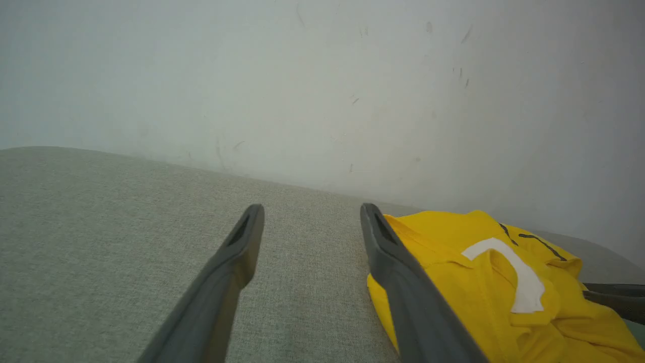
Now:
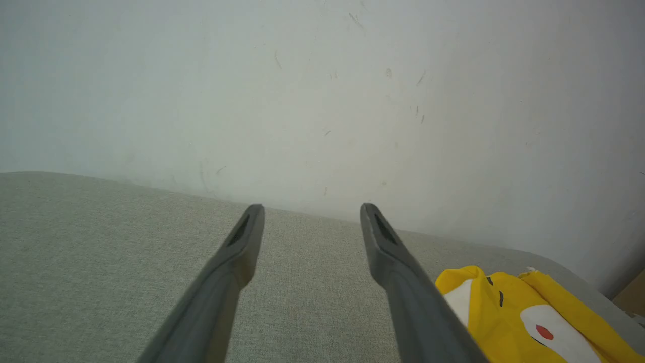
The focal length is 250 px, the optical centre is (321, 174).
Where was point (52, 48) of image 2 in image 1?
[57, 12]
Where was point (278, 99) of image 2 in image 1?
[300, 62]
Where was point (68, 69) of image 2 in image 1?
[75, 36]
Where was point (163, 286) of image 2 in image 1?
[172, 269]
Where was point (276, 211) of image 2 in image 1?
[297, 188]
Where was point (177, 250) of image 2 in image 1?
[190, 228]
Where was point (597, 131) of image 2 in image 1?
out of view
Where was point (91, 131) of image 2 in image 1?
[103, 103]
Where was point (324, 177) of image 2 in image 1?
[350, 152]
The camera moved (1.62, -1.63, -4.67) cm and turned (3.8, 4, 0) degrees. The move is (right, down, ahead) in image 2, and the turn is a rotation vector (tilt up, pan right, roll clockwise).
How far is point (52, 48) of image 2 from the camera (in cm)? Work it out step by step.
Same point in image 1: (57, 12)
Lens distortion: too large to triangulate
Estimated depth ≈ 39.6 cm
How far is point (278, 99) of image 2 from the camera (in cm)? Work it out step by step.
Same point in image 1: (300, 62)
Lens distortion: small
With the camera's turn undone = (300, 62) rotated by (-3.8, -4, 0) degrees = (283, 81)
Shift in y = 81 - 99 = -18 px
Pixels from centre = 81 - 174 = -93 px
Depth = (focal length · move down - pixels from centre · move ahead) / shift = (250 · (-1.63) - (-93) · (-4.67)) / (-18) = (-407.5 - 434.31) / (-18) = -841.81 / (-18) = 46.8 cm
